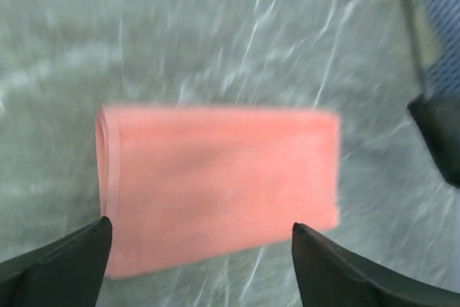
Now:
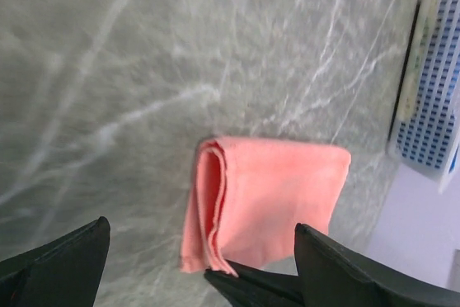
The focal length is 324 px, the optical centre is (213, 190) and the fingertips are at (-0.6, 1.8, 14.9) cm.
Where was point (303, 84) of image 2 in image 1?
[241, 36]
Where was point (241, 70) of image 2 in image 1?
[141, 27]
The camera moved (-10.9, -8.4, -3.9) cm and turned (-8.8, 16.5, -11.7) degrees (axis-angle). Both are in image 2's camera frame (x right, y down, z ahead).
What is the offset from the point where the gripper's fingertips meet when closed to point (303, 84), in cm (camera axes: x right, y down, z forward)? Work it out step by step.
Match in image 1: (241, 36)
Lens distortion: small
Without the rotation = (241, 36) rotated by (8.8, -16.5, 11.7) degrees = (185, -31)
Shift in x = 185 - 303 = -118 px
Pixels from centre = 185 - 213 = -28 px
Depth = (focal length · move right - pixels from centre · move ahead) / shift = (324 · (-10.9) - (-28) · (-3.9)) / (-118) = (-3531.6 - 109.2) / (-118) = -3640.8 / (-118) = 30.9 cm
Right of the camera = (x - centre x) · depth / focal length = (303 - 213) · 30.9 / 324 = 8.6 cm
Down from the camera = (y - centre y) · depth / focal length = (84 - 190) · 30.9 / 324 = -10.1 cm
From the fingertips = (right, down, depth) - fingertips = (8.6, -10.1, 30.9) - (-0.6, 1.8, 14.9) = (9.2, -11.9, 16.0) cm
Between the fingers? no
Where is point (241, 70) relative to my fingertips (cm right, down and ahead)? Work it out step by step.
Match in image 1: (141, 27)
Lens distortion: small
Without the rotation = (141, 27) rotated by (8.8, -16.5, 11.7) degrees = (70, -88)
Shift in x = 70 - 241 = -171 px
Pixels from centre = 70 - 213 = -143 px
Depth = (focal length · move right - pixels from centre · move ahead) / shift = (324 · (-10.9) - (-143) · (-3.9)) / (-171) = (-3531.6 - 557.7) / (-171) = -4089.3 / (-171) = 23.9 cm
Right of the camera = (x - centre x) · depth / focal length = (241 - 213) · 23.9 / 324 = 2.1 cm
Down from the camera = (y - centre y) · depth / focal length = (70 - 190) · 23.9 / 324 = -8.9 cm
From the fingertips = (right, down, depth) - fingertips = (2.1, -8.9, 23.9) - (-0.6, 1.8, 14.9) = (2.7, -10.7, 9.0) cm
Between the fingers? no
